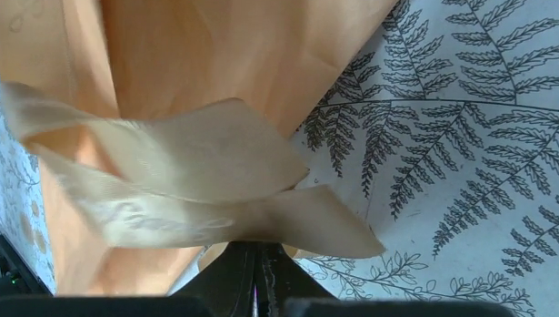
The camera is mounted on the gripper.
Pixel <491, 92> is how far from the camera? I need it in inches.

4.5 inches

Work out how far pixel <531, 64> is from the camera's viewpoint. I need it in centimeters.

10.8 centimeters

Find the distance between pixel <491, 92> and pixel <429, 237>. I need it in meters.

0.050 meters

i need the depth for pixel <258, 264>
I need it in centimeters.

9.8 centimeters

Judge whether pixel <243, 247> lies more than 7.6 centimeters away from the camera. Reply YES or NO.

YES

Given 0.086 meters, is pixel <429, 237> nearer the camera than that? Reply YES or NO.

NO

